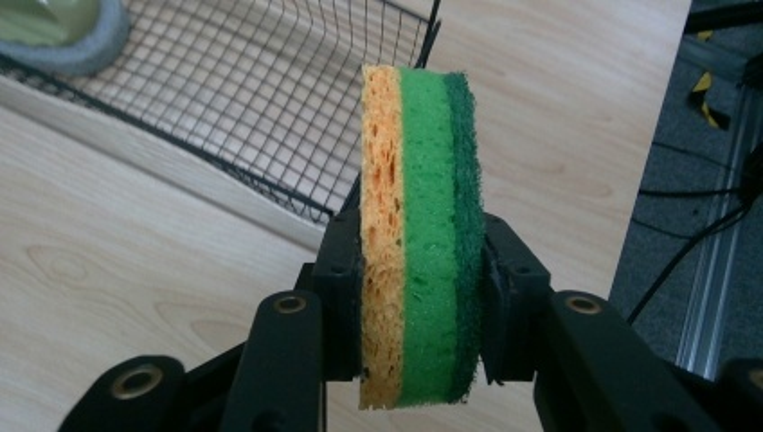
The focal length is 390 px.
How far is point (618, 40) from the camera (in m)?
0.35
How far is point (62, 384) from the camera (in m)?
0.25
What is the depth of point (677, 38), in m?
0.35
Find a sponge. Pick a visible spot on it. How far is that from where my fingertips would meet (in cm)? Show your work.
Where the fingertips would meet: pixel (411, 238), depth ≈ 11.2 cm
Sponge: pixel (421, 229), depth ≈ 8.2 cm
Ahead = object depth - fingertip depth = 8.2 - 11.2 = -3.0 cm
Right of the fingertips ≈ 0.0 cm
Down from the fingertips ≈ -0.4 cm
Distance = √(ahead² + right² + down²) = √((-3.0)² + 0.0² + (-0.4)²) = 3.0 cm
